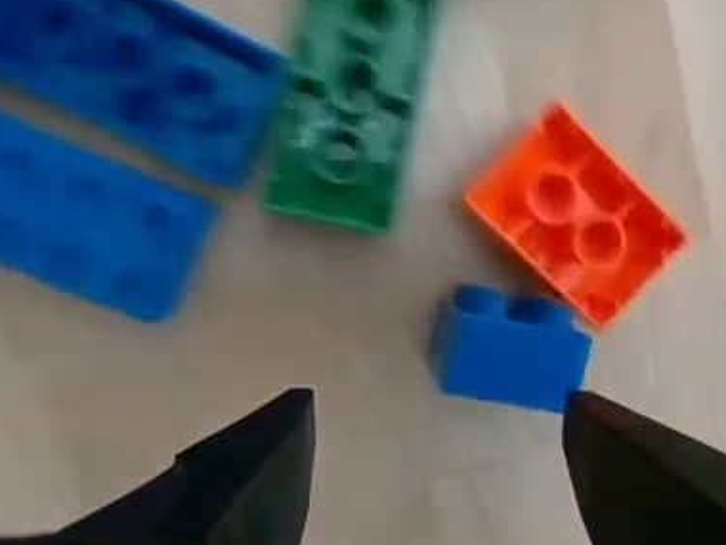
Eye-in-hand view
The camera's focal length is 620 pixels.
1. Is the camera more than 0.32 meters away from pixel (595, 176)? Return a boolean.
False
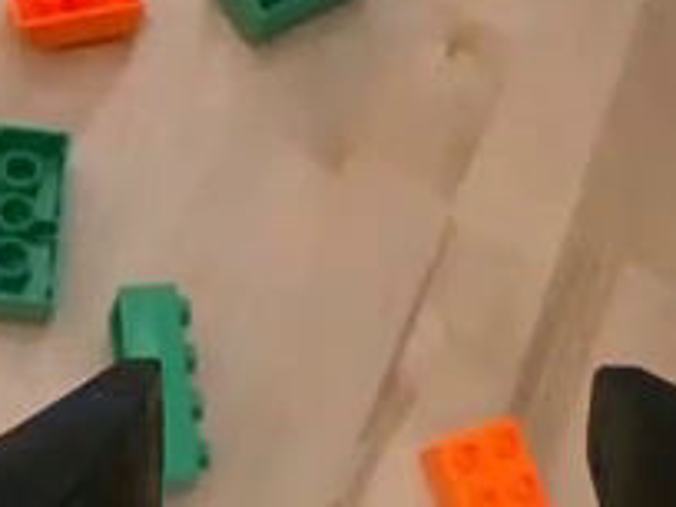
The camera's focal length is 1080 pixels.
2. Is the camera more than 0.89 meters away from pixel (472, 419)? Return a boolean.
False
